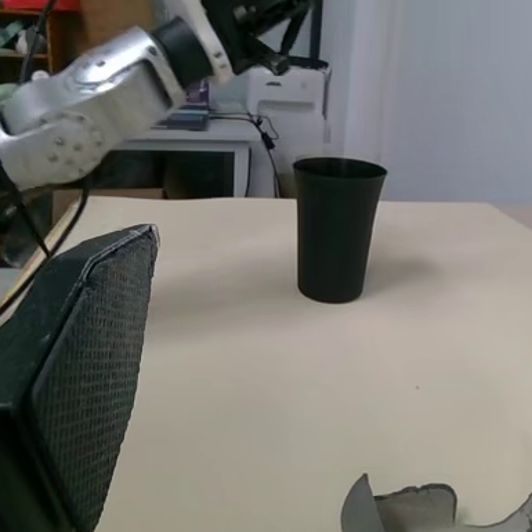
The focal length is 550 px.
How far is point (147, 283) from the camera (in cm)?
9.6
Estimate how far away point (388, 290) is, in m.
0.503
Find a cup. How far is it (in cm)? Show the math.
Location: (329, 221)
Edge pixels: (299, 230), (372, 230)
Span in pixels = 372 − 299 = 73 px
Real span ≈ 6.4 cm
Distance from the camera = focal length × real span / span in pixels = 550 × 6.4 / 73 = 48.2 cm
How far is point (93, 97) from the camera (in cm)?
34.2
